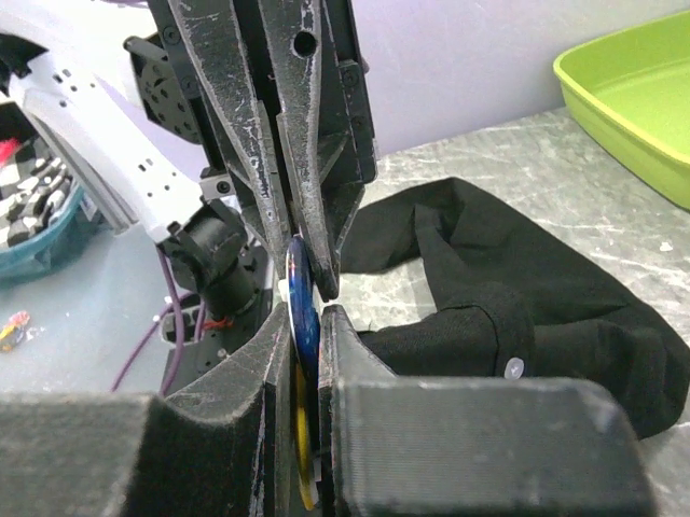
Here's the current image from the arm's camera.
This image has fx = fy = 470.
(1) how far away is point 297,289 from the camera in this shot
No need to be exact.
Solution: ~124 mm
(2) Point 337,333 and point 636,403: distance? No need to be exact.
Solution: ~333 mm
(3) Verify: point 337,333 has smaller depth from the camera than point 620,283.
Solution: Yep
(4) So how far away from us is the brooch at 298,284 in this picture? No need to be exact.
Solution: ~124 mm
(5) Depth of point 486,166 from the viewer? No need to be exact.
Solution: ~663 mm
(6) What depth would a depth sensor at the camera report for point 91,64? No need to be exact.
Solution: ~327 mm
